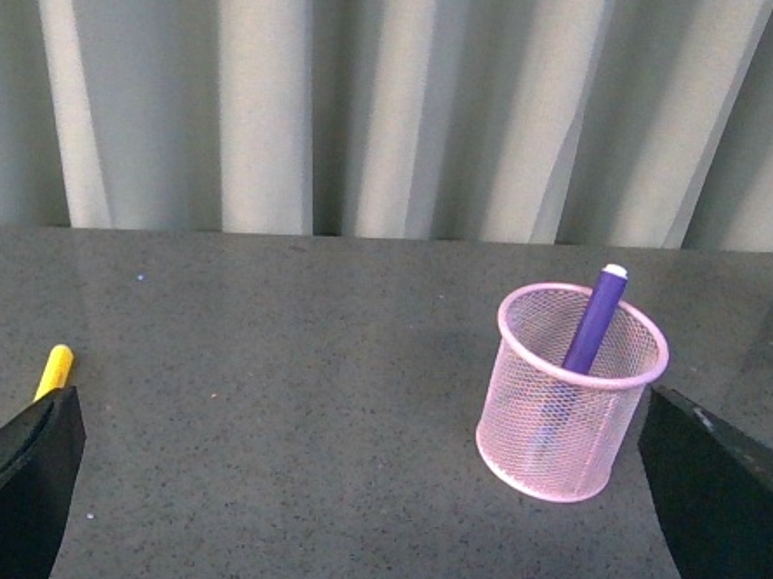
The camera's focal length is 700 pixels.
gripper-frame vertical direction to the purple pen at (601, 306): down
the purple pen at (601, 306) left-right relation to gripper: right
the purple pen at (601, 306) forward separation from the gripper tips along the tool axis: 0.26 m
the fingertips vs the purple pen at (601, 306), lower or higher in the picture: lower
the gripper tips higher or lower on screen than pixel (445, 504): higher
